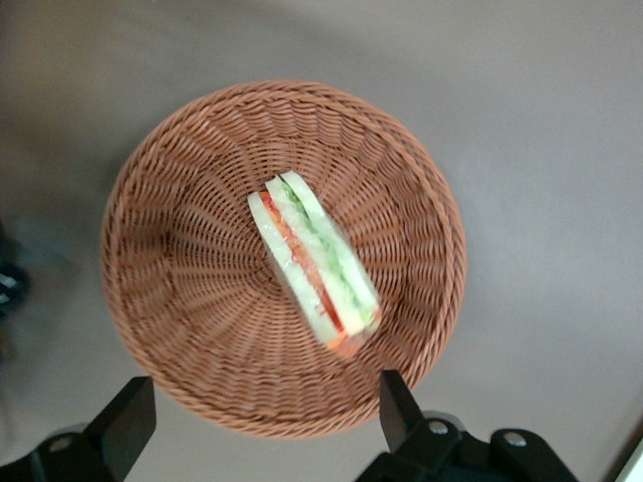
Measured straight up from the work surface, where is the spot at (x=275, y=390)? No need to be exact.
0.03 meters
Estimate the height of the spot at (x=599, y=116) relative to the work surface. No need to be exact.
0.00 meters
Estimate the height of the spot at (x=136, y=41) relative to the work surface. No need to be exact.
0.00 meters
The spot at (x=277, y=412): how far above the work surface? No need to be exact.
0.05 meters
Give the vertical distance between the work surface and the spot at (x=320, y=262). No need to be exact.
0.10 meters
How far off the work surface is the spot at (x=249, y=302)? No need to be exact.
0.02 meters
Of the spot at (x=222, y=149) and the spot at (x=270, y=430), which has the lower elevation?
the spot at (x=222, y=149)
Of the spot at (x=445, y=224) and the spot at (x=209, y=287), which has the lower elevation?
the spot at (x=209, y=287)
